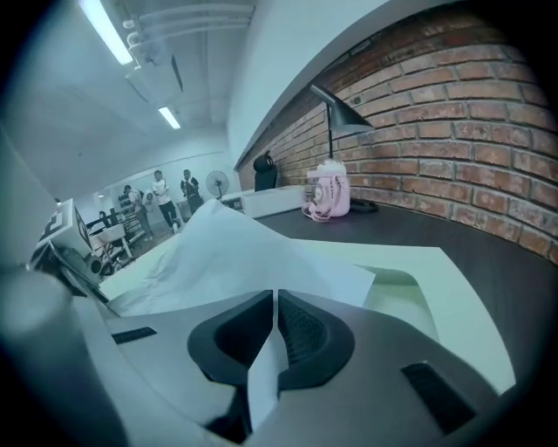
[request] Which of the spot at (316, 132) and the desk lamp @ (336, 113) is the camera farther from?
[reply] spot at (316, 132)
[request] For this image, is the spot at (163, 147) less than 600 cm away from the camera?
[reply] Yes.
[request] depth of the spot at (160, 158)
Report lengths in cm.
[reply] 297.7
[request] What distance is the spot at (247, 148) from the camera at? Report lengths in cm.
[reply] 188.0
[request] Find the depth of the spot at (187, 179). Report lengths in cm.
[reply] 308.5
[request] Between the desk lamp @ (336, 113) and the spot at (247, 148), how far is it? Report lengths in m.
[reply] 1.861
